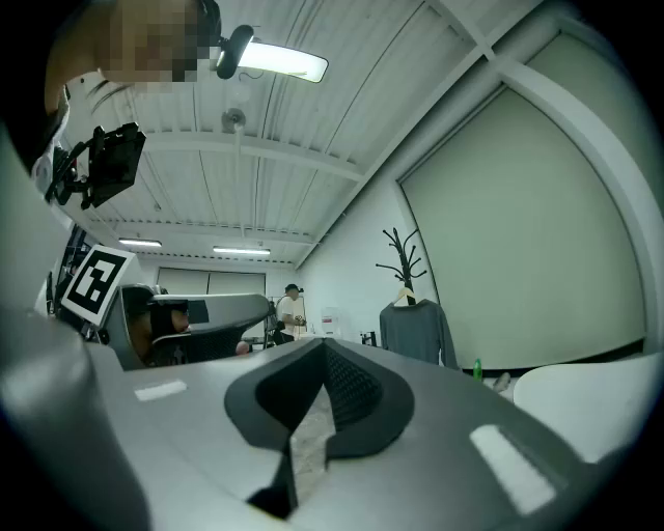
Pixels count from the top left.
Query: What's the distance to the garment at x=415, y=329 from the camera position? I need it in cm. Roughly is fine.
Result: Depth: 85 cm.
Query: What's the depth of the spot at pixel x=366, y=199 in this frame? I need it in cm. Roughly is fine.
Result: Depth: 208 cm.
